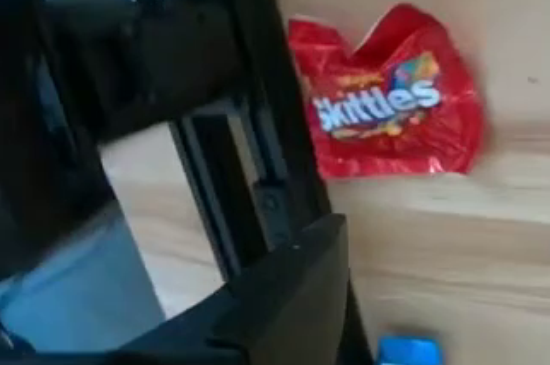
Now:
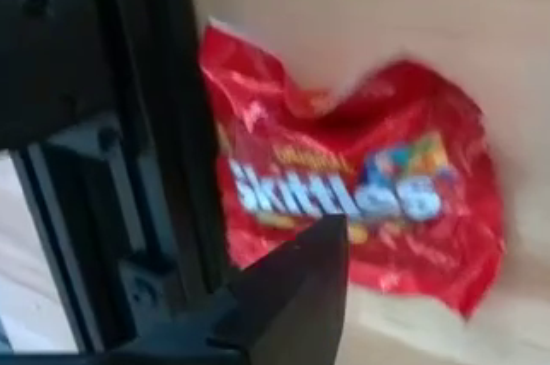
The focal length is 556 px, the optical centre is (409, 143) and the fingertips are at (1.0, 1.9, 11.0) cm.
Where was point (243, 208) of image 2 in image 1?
[323, 132]
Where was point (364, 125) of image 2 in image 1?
[386, 53]
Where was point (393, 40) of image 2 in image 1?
[394, 1]
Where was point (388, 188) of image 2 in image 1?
[407, 90]
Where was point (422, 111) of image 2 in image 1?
[417, 37]
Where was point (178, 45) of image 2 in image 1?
[276, 34]
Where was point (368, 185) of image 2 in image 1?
[394, 89]
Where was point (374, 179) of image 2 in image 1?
[398, 86]
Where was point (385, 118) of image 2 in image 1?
[397, 47]
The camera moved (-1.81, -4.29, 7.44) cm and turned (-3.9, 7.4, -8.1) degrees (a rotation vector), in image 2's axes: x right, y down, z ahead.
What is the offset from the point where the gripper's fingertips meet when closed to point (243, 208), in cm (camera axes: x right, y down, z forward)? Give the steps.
In image 1: (323, 132)
Lens distortion: small
Without the rotation = (323, 132) rotated by (3.9, -7.4, 8.1) degrees = (252, 76)
Shift in y = 76 − 208 = -132 px
Pixels from centre = 76 − 143 = -67 px
Depth = (focal length × move down − pixels from centre × move ahead) / shift = (556 × (-4.29) − (-67) × 7.44) / (-132) = (-2385.24 − (-498.48)) / (-132) = -1886.76 / (-132) = 14.3 cm
Right of the camera = (x − centre x) × depth / focal length = (243 − 409) × 14.3 / 556 = -4.3 cm
Down from the camera = (y − centre y) × depth / focal length = (208 − 143) × 14.3 / 556 = 1.7 cm
From the fingertips = (right, down, depth) − fingertips = (-4.3, 1.7, 14.3) − (1.0, 1.9, 11.0) = (-5.3, -0.2, 3.3) cm
Between the fingers? no
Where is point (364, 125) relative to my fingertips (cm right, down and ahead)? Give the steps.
In image 1: (386, 53)
Lens distortion: small
Without the rotation = (386, 53) rotated by (3.9, -7.4, 8.1) degrees = (329, 5)
Shift in y = 5 − 125 = -120 px
Pixels from centre = 5 − 143 = -138 px
Depth = (focal length × move down − pixels from centre × move ahead) / shift = (556 × (-4.29) − (-138) × 7.44) / (-120) = (-2385.24 − (-1026.72)) / (-120) = -1358.52 / (-120) = 11.3 cm
Right of the camera = (x − centre x) × depth / focal length = (364 − 409) × 11.3 / 556 = -0.9 cm
Down from the camera = (y − centre y) × depth / focal length = (125 − 143) × 11.3 / 556 = -0.4 cm
From the fingertips = (right, down, depth) − fingertips = (-0.9, -0.4, 11.3) − (1.0, 1.9, 11.0) = (-1.9, -2.3, 0.3) cm
Between the fingers? no
